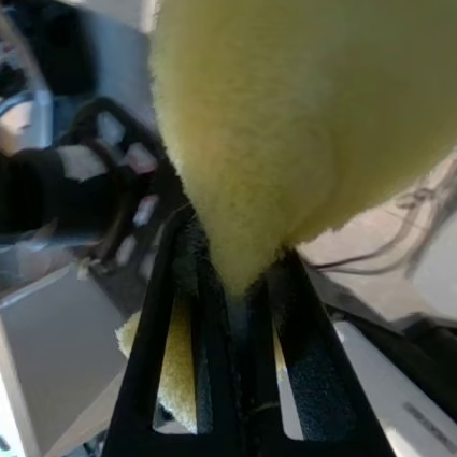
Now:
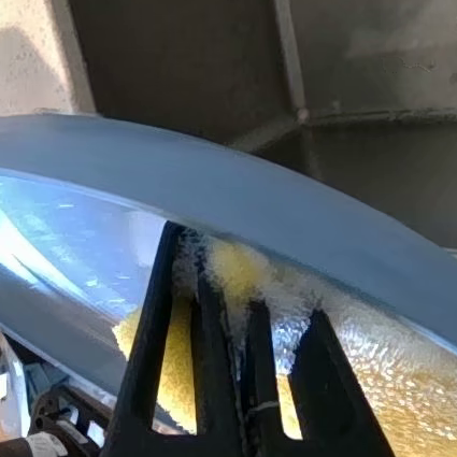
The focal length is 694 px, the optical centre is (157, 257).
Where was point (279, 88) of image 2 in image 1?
out of view
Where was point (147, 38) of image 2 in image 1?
out of view
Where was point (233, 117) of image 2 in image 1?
out of view
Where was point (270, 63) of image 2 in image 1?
out of view
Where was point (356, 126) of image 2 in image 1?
out of view
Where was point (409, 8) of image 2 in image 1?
out of view
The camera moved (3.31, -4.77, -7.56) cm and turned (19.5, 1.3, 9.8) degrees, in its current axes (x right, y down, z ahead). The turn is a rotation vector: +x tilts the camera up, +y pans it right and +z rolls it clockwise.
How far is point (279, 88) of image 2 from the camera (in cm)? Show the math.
In image 1: out of view, so can't triangulate
Depth: about 59.7 cm
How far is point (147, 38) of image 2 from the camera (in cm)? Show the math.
In image 1: out of view, so can't triangulate
Depth: about 50.4 cm
